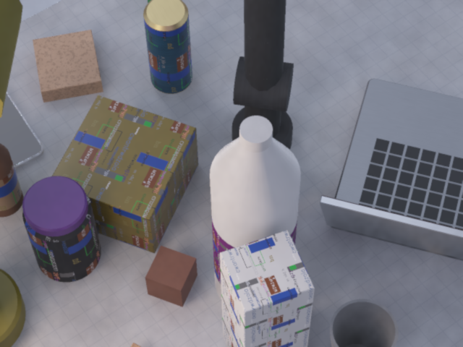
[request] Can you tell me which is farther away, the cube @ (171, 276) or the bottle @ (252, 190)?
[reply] The cube.
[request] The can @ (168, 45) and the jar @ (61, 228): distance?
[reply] 28 centimeters.
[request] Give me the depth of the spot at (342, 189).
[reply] 135 centimeters.
